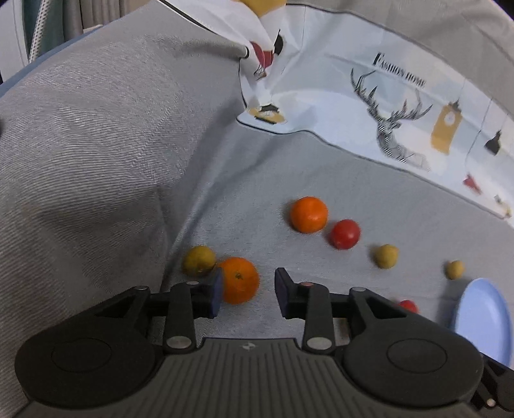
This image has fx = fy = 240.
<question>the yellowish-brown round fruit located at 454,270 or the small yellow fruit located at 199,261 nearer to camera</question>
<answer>The small yellow fruit, it seems.</answer>
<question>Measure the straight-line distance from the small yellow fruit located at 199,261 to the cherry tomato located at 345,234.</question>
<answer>Around 144 mm.</answer>
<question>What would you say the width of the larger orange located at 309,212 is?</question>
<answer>About 39 mm across.</answer>
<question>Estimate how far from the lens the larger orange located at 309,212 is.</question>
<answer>Looks like 230 mm.</answer>
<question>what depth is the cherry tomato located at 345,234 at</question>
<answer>Its depth is about 228 mm.</answer>
